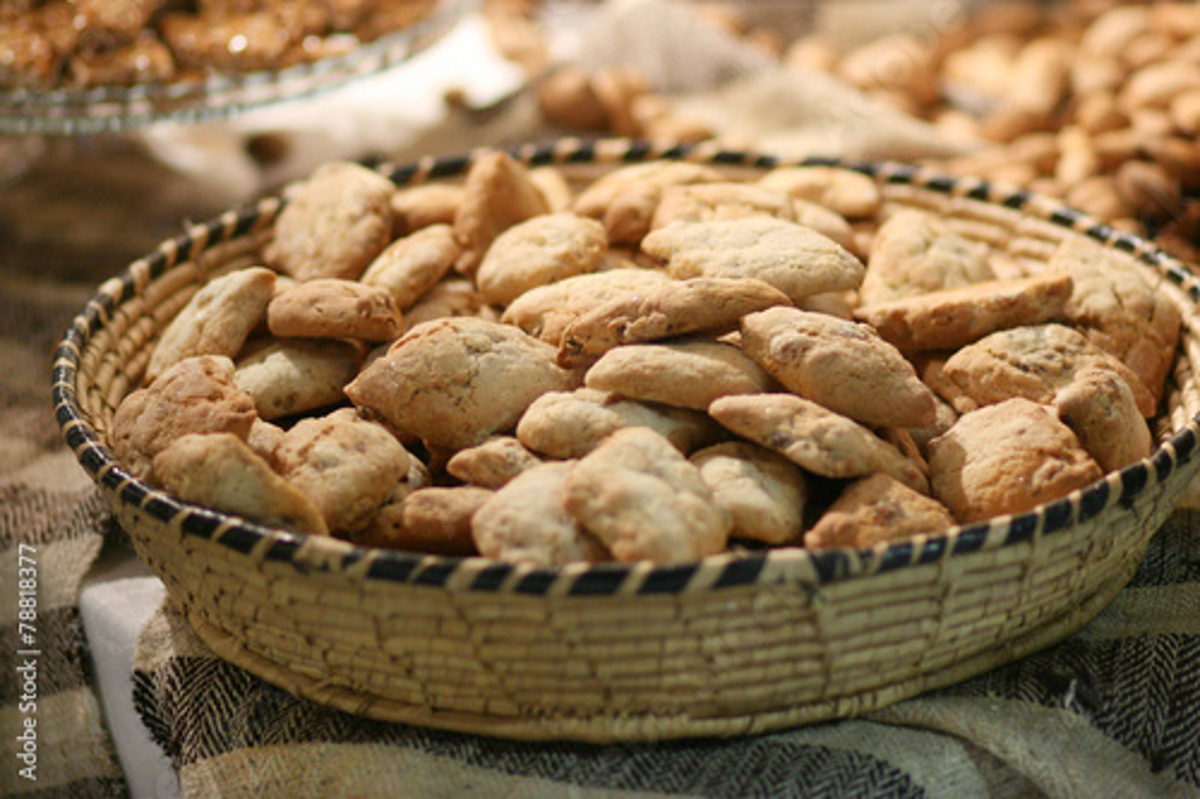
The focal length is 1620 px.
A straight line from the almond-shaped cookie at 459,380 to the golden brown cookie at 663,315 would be 64 mm long.
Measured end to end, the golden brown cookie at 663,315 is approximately 67 mm.
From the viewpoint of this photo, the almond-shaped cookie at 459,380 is 486 mm away.
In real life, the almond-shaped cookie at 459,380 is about 69 mm long.
